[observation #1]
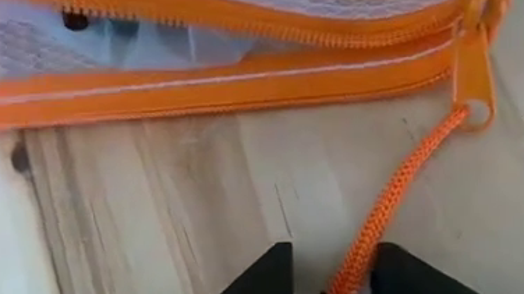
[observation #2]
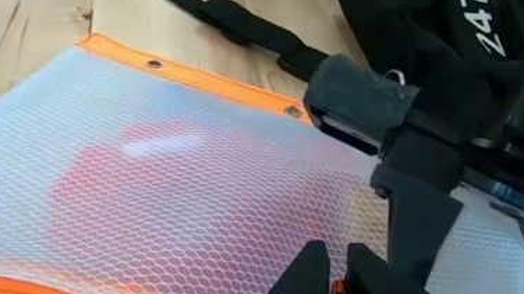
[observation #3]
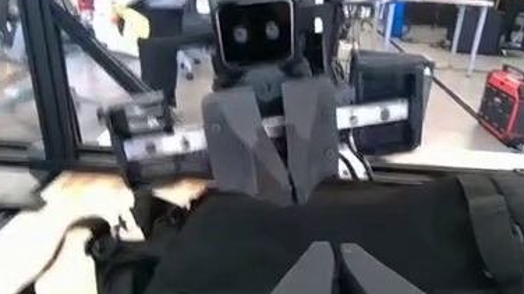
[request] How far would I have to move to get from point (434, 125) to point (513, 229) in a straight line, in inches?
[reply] roughly 112.9 inches
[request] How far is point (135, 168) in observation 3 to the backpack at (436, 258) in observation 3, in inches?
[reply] roughly 8.7 inches
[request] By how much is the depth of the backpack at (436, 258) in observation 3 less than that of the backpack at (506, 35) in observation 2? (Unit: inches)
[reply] 2.7 inches
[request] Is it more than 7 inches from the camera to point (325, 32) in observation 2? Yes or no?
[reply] yes
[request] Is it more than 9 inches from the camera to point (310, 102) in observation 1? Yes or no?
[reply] no
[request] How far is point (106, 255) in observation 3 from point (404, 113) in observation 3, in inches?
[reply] roughly 11.1 inches
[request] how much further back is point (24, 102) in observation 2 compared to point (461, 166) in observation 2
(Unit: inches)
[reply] roughly 5.3 inches
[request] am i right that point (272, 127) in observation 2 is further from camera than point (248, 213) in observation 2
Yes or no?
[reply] yes
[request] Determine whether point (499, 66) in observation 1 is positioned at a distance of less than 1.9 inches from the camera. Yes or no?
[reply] no
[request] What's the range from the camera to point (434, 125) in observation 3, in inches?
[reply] roughly 118.0 inches
